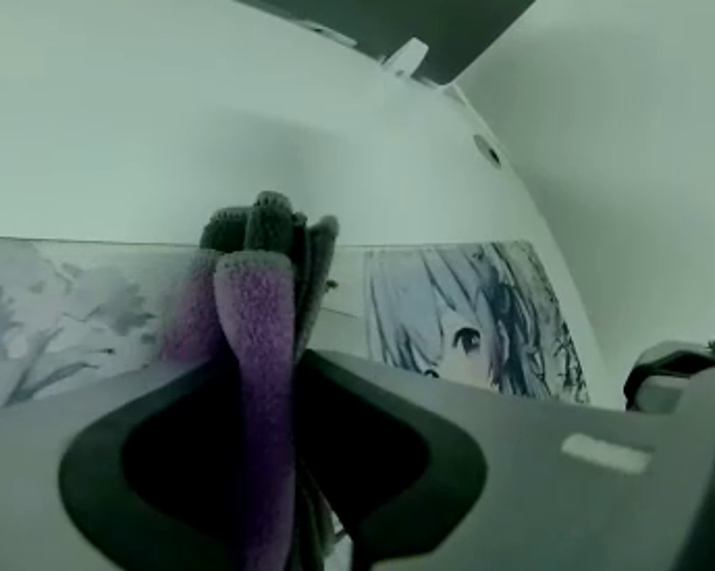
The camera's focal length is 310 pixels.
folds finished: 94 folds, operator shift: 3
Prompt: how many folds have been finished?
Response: 94 folds have been finished.

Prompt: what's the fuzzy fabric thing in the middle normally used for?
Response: it's normally used for wiping or drying things.

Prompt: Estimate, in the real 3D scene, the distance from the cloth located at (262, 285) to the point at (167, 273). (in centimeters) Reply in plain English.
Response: It comes to 5.1 cm.

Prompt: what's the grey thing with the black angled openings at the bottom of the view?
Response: that looks like part of the robot's gripper.

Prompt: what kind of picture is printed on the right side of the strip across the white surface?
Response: it's an anime-style face with pale bluish hair.

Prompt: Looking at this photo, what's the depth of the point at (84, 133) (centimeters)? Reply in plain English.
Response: About 9.7 cm from the camera.

